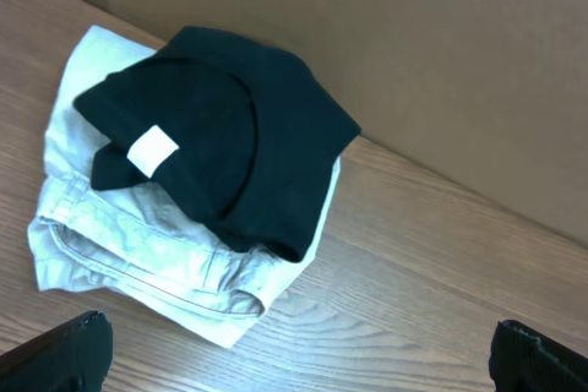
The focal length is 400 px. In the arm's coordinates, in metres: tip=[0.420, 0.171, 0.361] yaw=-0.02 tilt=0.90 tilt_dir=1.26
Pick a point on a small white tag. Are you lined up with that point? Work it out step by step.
Small white tag: at (153, 147)
Spot straight below the gripper: (182, 352)
Error right in the picture ≈ -0.052 m
Error up in the picture ≈ 0.148 m
Picture right, in the arm's axes = (cos(yaw), sin(yaw)) = (cos(-0.02), sin(-0.02)) = (1.000, -0.020)
Picture up, in the arm's axes = (-sin(yaw), cos(yaw)) = (0.020, 1.000)
Move = error right × picture right + error up × picture up = -0.052 × (1.000, -0.020) + 0.148 × (0.020, 1.000) = (-0.049, 0.149) m
Target = tip + move = (0.420, 0.171) + (-0.049, 0.149) = (0.371, 0.320) m
Length of the move = √((-0.049)² + 0.149²) = 0.157 m
Lined up (within 0.02 m)? 0.157 ≥ 0.02, so no
